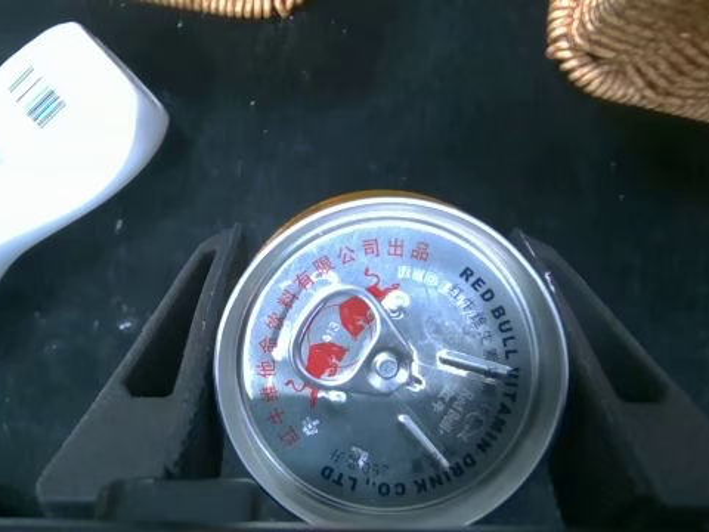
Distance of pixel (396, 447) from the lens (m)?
approximately 0.089 m
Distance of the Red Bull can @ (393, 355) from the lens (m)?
approximately 0.090 m
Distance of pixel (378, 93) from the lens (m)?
approximately 0.165 m
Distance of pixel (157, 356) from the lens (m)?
approximately 0.094 m
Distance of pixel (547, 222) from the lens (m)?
approximately 0.166 m
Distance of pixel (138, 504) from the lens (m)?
approximately 0.064 m
